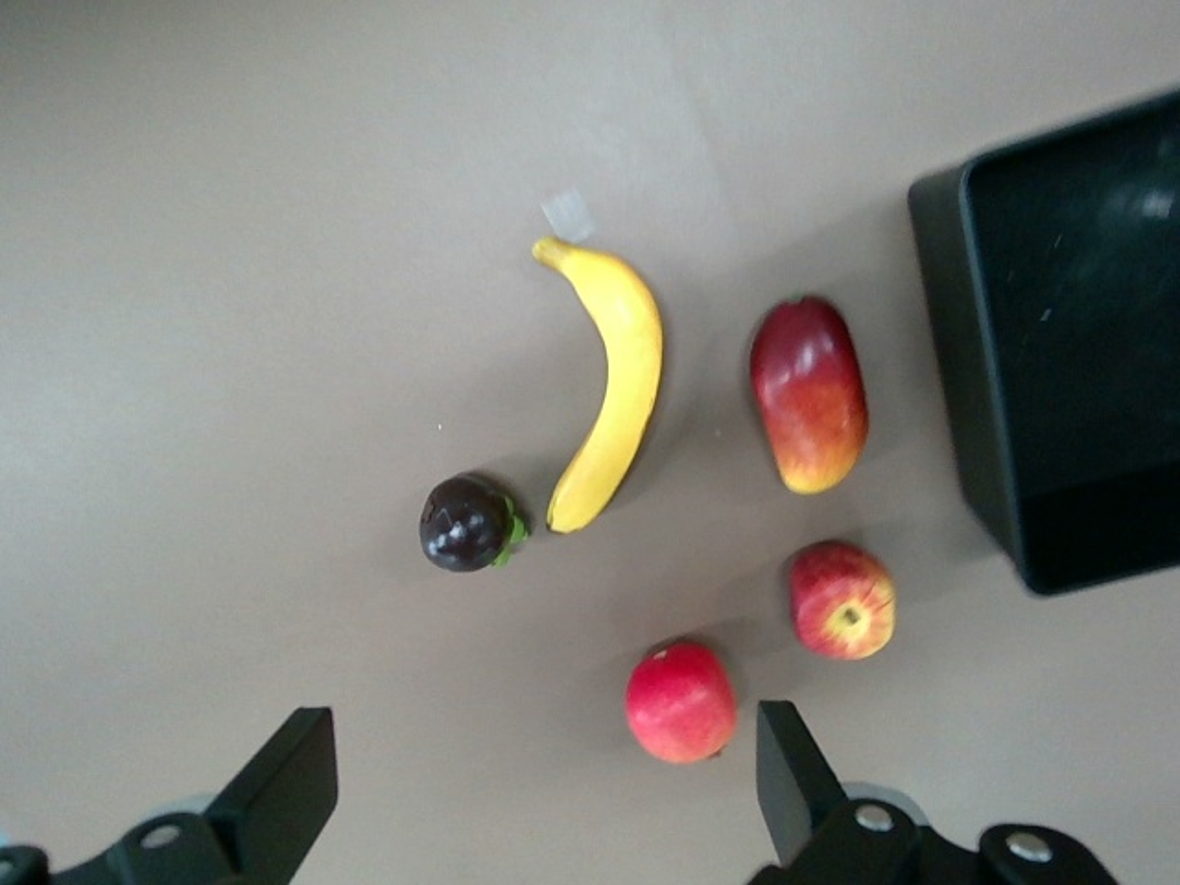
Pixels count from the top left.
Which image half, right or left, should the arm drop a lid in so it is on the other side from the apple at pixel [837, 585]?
Left
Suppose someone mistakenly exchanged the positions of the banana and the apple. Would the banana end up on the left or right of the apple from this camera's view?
Right
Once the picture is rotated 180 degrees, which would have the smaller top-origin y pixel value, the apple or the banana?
The apple
